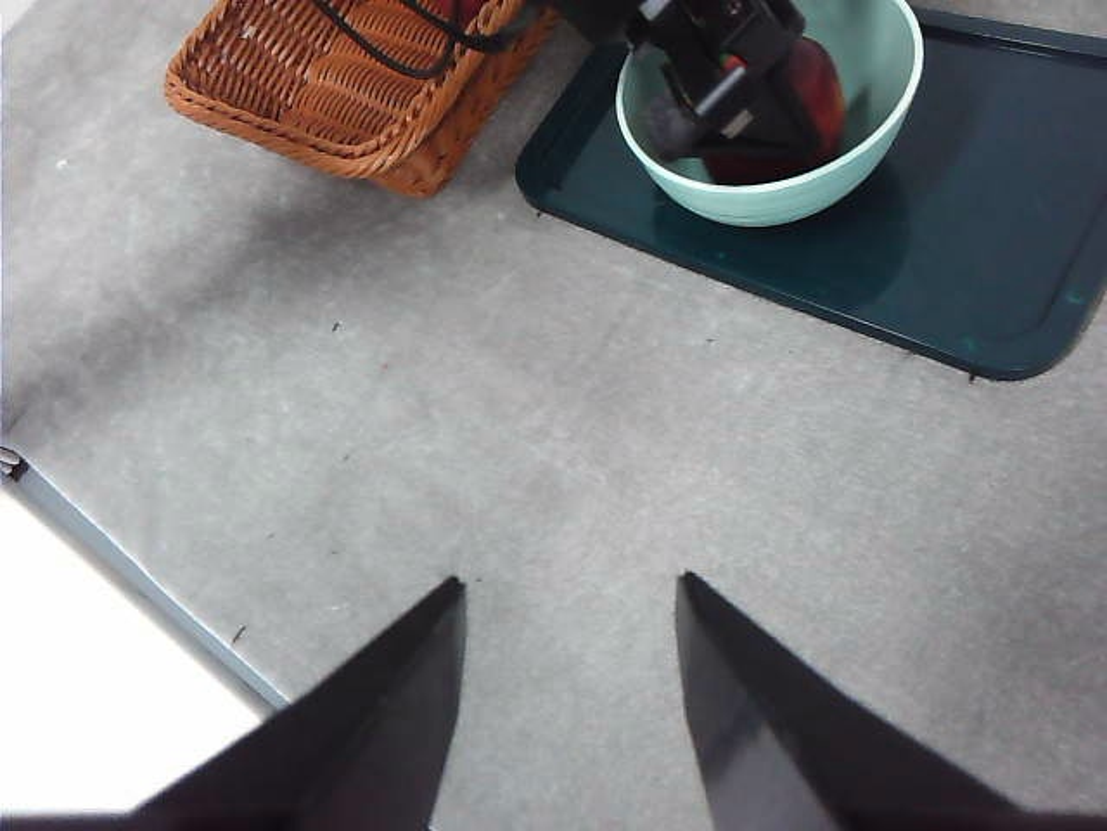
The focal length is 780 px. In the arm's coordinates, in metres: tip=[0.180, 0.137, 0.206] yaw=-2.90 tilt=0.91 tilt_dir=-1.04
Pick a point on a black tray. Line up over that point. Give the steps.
Black tray: pixel (962, 258)
Going straight down, the gripper lands at: (747, 729)
Offset right in the image ≈ 0.106 m
Offset up in the image ≈ 0.176 m
Image right, in the arm's axes = (cos(yaw), sin(yaw)) = (cos(-2.90), sin(-2.90)) = (-0.971, -0.239)
Image up, in the arm's axes = (-sin(yaw), cos(yaw)) = (0.239, -0.971)
Move = offset right × image right + offset up × image up = 0.106 × (-0.971, -0.239) + 0.176 × (0.239, -0.971) = (-0.061, -0.196) m
New position = tip + move = (0.180, 0.137) + (-0.061, -0.196) = (0.119, -0.059) m
Length of the move = √((-0.061)² + (-0.196)²) = 0.205 m
Lined up to begin with (within 0.02 m)? 0.205 ≥ 0.02, so no
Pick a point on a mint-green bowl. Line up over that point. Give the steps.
Mint-green bowl: pixel (870, 35)
Going straight down, the gripper lands at: (747, 729)
Offset right in the image ≈ 0.085 m
Offset up in the image ≈ 0.260 m
Image right, in the arm's axes = (cos(yaw), sin(yaw)) = (cos(-2.90), sin(-2.90)) = (-0.971, -0.239)
Image up, in the arm's axes = (-sin(yaw), cos(yaw)) = (0.239, -0.971)
Move = offset right × image right + offset up × image up = 0.085 × (-0.971, -0.239) + 0.260 × (0.239, -0.971) = (-0.020, -0.273) m
New position = tip + move = (0.180, 0.137) + (-0.020, -0.273) = (0.160, -0.136) m
Length of the move = √((-0.020)² + (-0.273)²) = 0.274 m
Lined up to begin with (within 0.02 m)? 0.274 ≥ 0.02, so no
